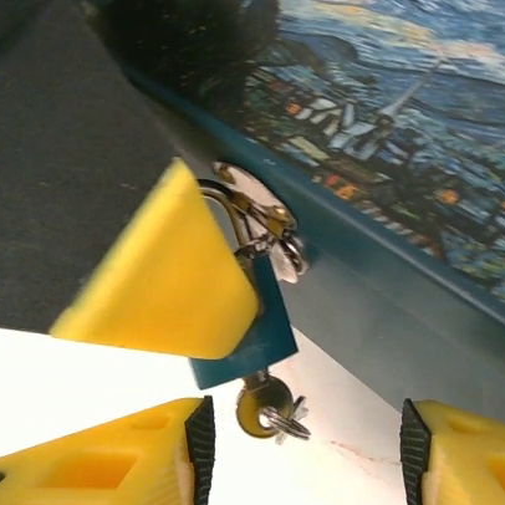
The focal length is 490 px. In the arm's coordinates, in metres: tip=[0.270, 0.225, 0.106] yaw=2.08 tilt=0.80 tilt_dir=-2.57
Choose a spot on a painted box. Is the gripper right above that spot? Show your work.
Painted box: pixel (316, 62)
Spot straight below the gripper: (322, 419)
Offset right in the image ≈ 0.001 m
Offset up in the image ≈ 0.078 m
Image right, in the arm's axes = (cos(yaw), sin(yaw)) = (cos(2.08), sin(2.08)) = (-0.487, 0.873)
Image up, in the arm's axes = (-sin(yaw), cos(yaw)) = (-0.873, -0.487)
Move = offset right × image right + offset up × image up = 0.001 × (-0.487, 0.873) + 0.078 × (-0.873, -0.487) = (-0.069, -0.037) m
Target = tip + move = (0.270, 0.225) + (-0.069, -0.037) = (0.201, 0.188) m
Length of the move = √((-0.069)² + (-0.037)²) = 0.078 m
Lined up (within 0.02 m)? 0.078 ≥ 0.02, so no
